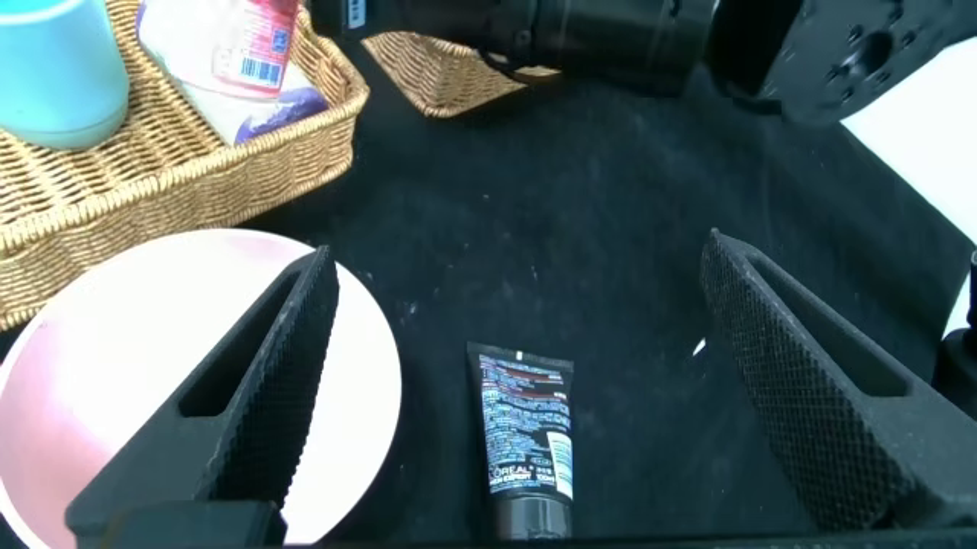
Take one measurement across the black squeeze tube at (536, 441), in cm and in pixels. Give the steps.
Actual span: about 5.1 cm
Opposite edges: (484, 441), (570, 441)
Span in the image = 570 - 484 = 86 px
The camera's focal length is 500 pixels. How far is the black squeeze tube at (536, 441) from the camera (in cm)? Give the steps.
Distance = focal length * actual span / span in the image = 500 * 5.1 / 86 = 29.7 cm
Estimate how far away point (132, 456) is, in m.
0.064
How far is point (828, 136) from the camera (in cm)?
62.3
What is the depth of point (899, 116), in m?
0.631
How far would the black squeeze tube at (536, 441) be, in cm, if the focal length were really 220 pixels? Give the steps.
Distance = focal length * actual span / span in the image = 220 * 5.1 / 86 = 13.0 cm
